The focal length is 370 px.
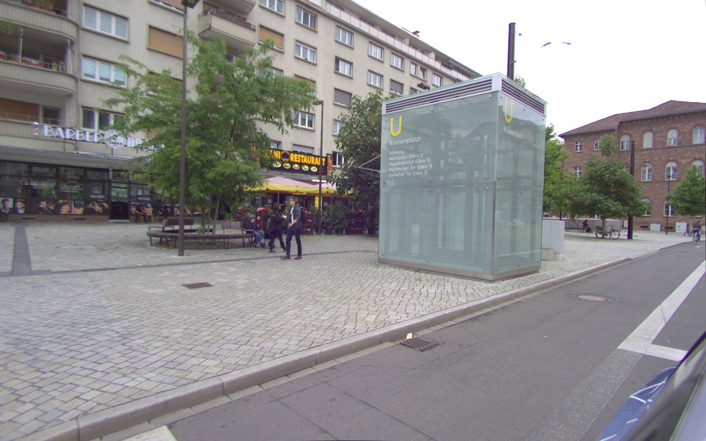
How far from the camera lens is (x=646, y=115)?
54.4 m

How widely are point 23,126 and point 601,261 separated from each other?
25.9m

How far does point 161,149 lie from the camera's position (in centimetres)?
1061

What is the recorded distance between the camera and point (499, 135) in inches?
310

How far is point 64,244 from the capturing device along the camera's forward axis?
11.6m

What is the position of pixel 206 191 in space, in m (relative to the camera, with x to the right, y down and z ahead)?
(-4.80, -0.82, 12.36)

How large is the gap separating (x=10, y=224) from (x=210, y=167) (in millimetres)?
12831

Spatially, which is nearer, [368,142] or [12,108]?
[368,142]

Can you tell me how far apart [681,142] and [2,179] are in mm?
74793

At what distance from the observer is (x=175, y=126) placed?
471 inches

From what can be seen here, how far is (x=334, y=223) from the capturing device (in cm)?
2048

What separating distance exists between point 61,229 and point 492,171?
17934mm

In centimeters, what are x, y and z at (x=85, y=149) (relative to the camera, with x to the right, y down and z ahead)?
(-1484, -366, 2059)

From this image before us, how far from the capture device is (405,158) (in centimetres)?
965

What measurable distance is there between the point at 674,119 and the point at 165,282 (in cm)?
6971

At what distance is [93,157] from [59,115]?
4922 millimetres

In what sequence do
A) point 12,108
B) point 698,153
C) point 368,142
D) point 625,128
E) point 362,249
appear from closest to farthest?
point 362,249, point 368,142, point 12,108, point 698,153, point 625,128

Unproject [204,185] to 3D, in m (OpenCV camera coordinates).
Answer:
(-4.69, -0.96, 11.96)

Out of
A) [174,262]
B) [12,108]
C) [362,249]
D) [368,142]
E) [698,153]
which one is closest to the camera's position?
[174,262]

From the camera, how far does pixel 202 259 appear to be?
10.1m

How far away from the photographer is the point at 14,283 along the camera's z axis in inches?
262

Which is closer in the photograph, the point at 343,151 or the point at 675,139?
the point at 343,151

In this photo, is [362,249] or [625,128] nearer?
[362,249]
